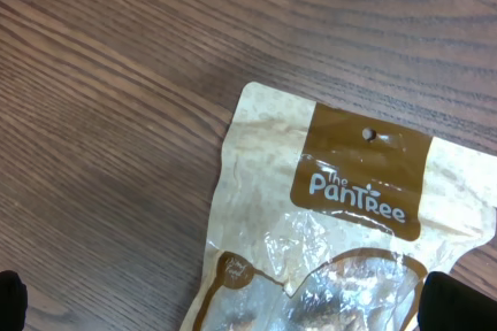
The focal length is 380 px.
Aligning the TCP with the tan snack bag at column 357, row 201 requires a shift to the right.
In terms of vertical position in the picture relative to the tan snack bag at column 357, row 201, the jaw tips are further down.
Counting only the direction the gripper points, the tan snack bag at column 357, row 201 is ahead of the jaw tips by 9.8 centimetres.
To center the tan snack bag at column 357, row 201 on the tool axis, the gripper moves 7.5 centimetres to the right and 3.4 centimetres down.
